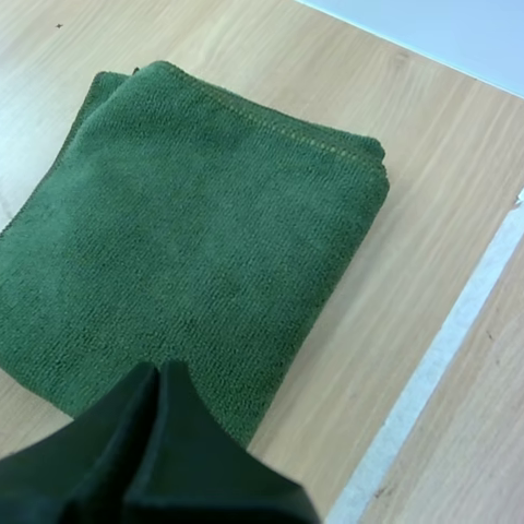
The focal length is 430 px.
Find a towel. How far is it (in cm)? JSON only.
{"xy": [174, 230], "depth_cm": 22.0}
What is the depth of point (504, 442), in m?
0.198
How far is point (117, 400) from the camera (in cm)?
8.8
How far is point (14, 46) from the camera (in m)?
0.320
